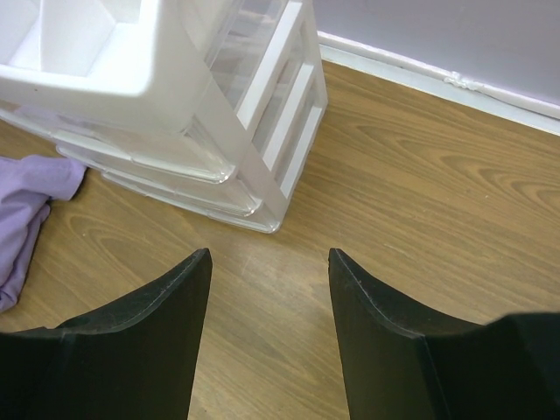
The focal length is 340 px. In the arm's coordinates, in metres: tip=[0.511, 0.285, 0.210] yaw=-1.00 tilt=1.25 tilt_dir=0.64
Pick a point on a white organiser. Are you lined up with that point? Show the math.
White organiser: at (205, 131)
Spot straight below the gripper: (319, 304)
Offset right in the image ~ -0.036 m
Offset up in the image ~ 0.072 m
Image right, in the arm's axes = (cos(yaw), sin(yaw)) = (cos(-1.00), sin(-1.00)) = (0.540, -0.841)
Image up, in the arm's axes = (-sin(yaw), cos(yaw)) = (0.841, 0.540)
Move = offset right * image right + offset up * image up = -0.036 * (0.540, -0.841) + 0.072 * (0.841, 0.540) = (0.041, 0.069) m
New position = tip + move = (0.511, 0.285) + (0.041, 0.069) = (0.552, 0.354) m
Length of the move = sqrt(0.041**2 + 0.069**2) = 0.080 m
Lined up (within 0.02 m)? 0.080 >= 0.02, so no
